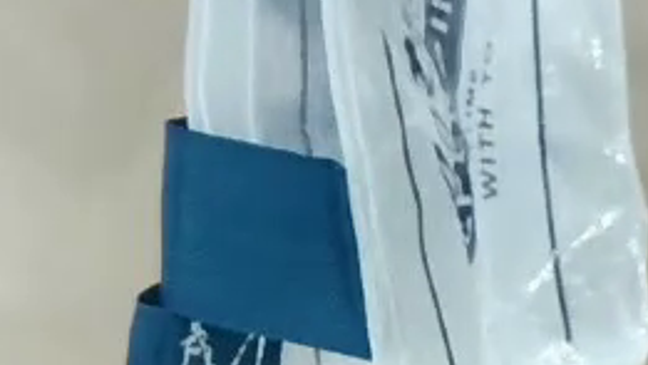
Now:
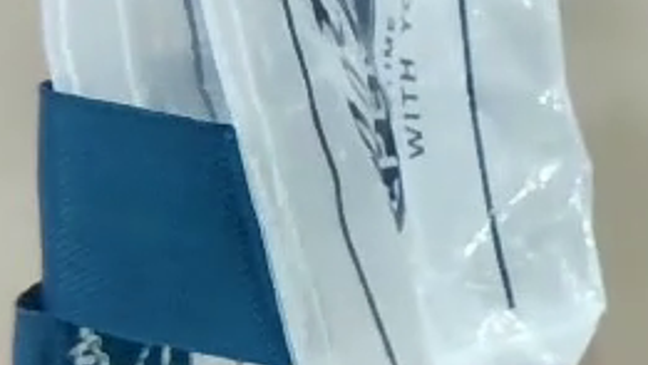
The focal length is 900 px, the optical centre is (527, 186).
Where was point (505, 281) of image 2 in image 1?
[564, 316]
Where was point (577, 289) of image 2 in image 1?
[630, 326]
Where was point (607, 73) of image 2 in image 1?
out of view
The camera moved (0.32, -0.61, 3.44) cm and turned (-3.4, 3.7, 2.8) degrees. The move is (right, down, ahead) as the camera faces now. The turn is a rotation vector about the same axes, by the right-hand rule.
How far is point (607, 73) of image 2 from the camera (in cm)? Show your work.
Match in image 1: out of view, so can't triangulate
Depth by eye ≈ 39.3 cm
